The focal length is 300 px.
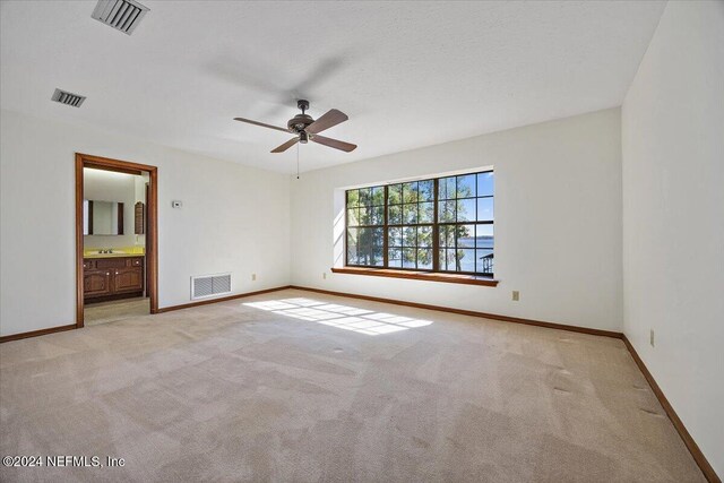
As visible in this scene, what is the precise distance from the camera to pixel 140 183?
244 inches

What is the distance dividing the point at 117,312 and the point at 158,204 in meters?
1.79

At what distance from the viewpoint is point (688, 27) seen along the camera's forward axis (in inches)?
63.7

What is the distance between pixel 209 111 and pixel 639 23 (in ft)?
12.3

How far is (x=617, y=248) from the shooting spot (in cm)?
329

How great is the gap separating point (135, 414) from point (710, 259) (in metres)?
3.27

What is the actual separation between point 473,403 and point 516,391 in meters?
0.39

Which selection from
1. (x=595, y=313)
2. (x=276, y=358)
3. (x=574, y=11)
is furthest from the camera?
(x=595, y=313)

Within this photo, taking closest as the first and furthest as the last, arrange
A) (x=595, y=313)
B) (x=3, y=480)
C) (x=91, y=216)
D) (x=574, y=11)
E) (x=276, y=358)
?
(x=3, y=480) < (x=574, y=11) < (x=276, y=358) < (x=595, y=313) < (x=91, y=216)

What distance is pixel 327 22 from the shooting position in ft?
6.46

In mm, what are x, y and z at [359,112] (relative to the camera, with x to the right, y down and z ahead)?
(-32, -1444, 3359)

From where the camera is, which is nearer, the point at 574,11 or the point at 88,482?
the point at 88,482

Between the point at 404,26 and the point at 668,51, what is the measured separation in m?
1.67

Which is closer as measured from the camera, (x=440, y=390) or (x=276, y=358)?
(x=440, y=390)

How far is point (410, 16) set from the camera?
1.92 meters

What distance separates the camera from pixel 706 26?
1446mm

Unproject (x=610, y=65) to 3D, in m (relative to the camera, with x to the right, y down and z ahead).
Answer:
(2.05, -1.45, 2.47)

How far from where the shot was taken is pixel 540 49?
2.25 meters

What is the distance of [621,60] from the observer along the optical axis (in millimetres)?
2414

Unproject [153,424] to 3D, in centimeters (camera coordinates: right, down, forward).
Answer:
(-123, 108, 177)

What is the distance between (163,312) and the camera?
14.7ft

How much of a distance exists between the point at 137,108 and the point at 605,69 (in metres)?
4.51

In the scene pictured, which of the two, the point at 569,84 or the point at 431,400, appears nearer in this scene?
the point at 431,400
